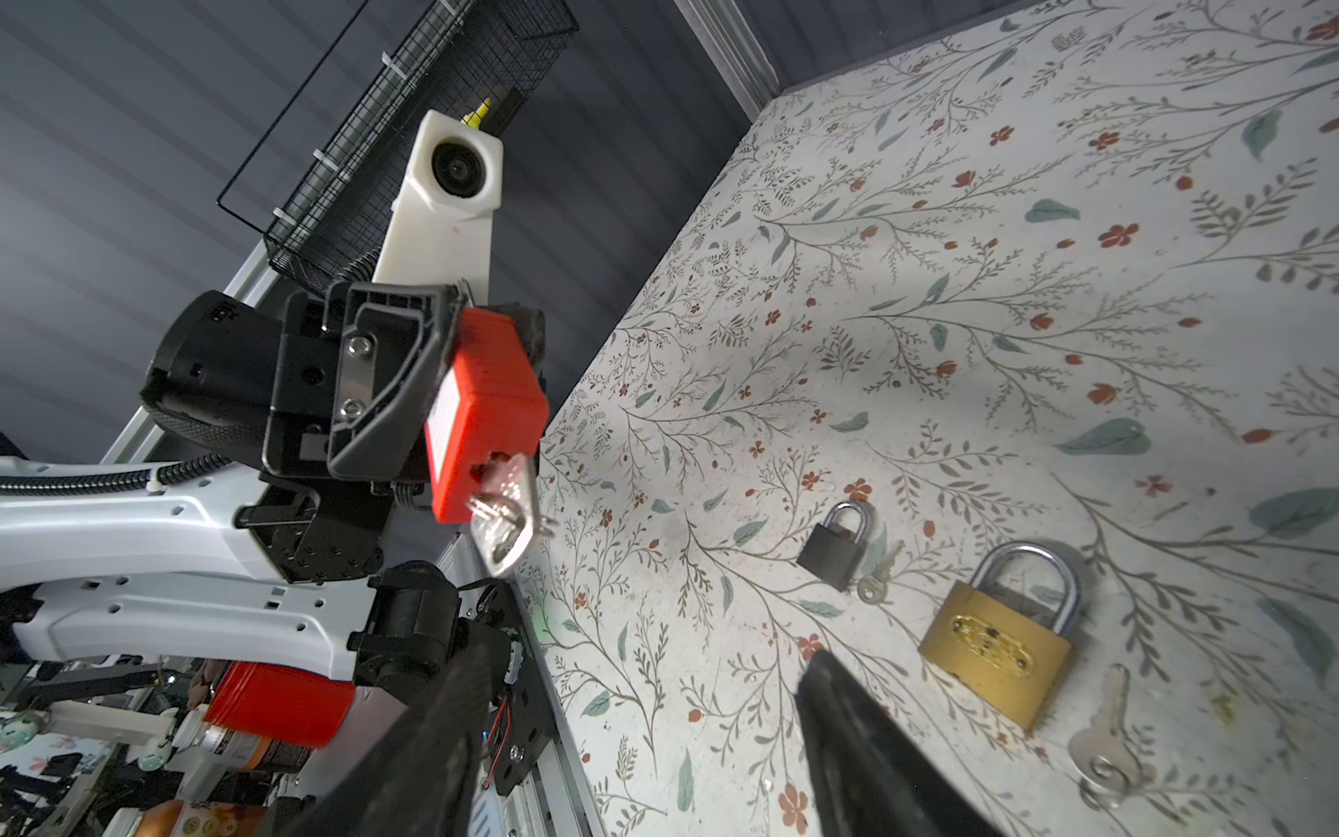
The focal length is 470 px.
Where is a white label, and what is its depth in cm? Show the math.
Position in the image: (448, 396)
Edges: (431, 460), (454, 370)
Apparent size = √((454 - 431)² + (460 - 370)²) = 93 px
True size ≈ 2.5 cm
Distance = focal length × true size / apparent size = 470 × 2.5 / 93 = 12.6 cm
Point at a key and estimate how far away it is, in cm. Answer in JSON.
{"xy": [1104, 759], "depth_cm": 18.3}
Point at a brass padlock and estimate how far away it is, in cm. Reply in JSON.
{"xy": [1006, 658], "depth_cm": 20.5}
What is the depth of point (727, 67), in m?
0.719
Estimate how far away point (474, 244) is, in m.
0.213
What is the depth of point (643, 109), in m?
0.685
